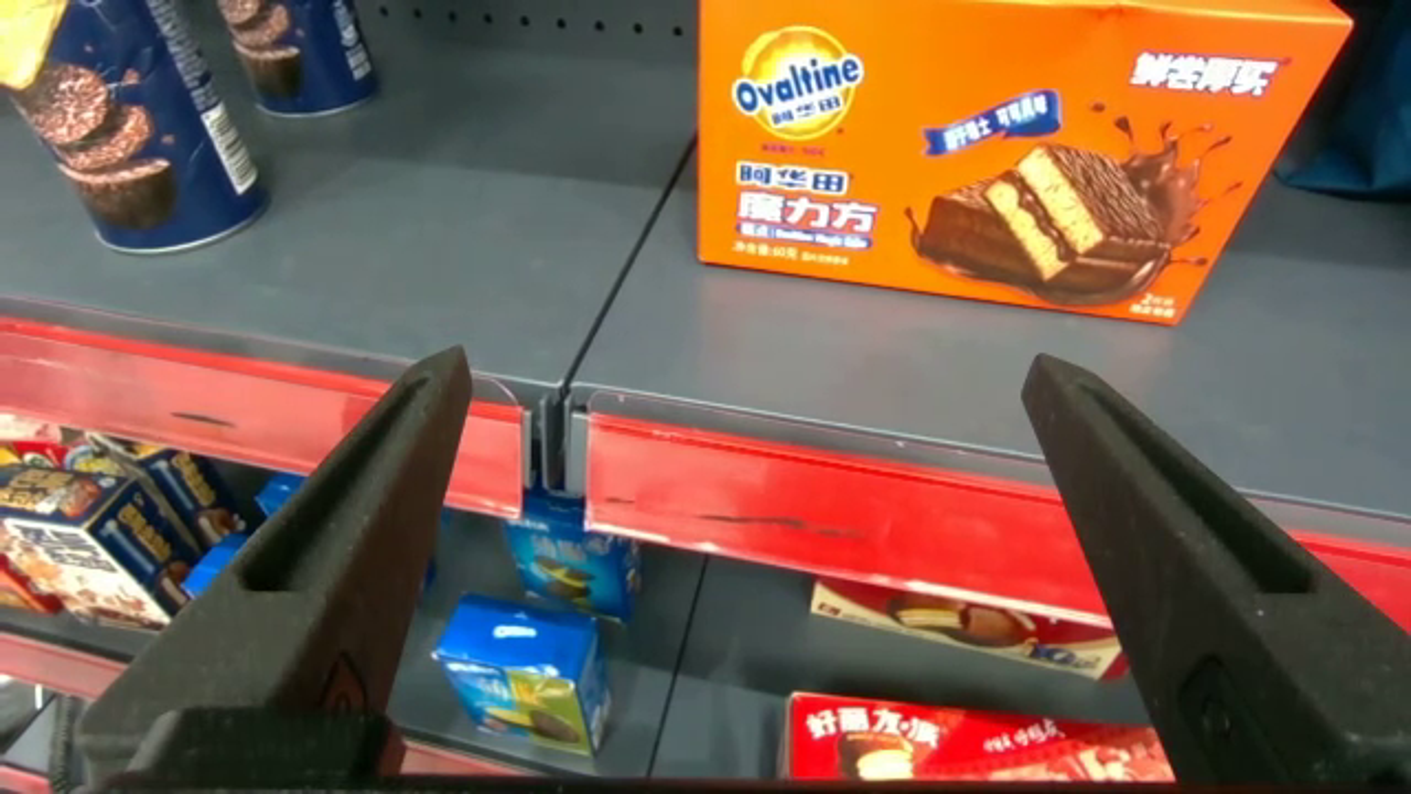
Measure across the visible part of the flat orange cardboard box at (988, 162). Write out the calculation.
True size ≈ 18.7 cm
Edges: (699, 162), (1273, 162)
Apparent size = 1273 - 699 = 574 px
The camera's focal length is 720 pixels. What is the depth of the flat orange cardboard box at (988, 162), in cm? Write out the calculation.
Depth = focal length * true size / apparent size = 720 * 18.7 / 574 = 23.5 cm
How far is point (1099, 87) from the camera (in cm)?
22.3
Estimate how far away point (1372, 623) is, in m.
0.07
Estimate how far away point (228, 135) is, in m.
0.30
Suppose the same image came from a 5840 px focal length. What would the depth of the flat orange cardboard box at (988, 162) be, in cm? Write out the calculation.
Depth = focal length * true size / apparent size = 5840 * 18.7 / 574 = 190.3 cm
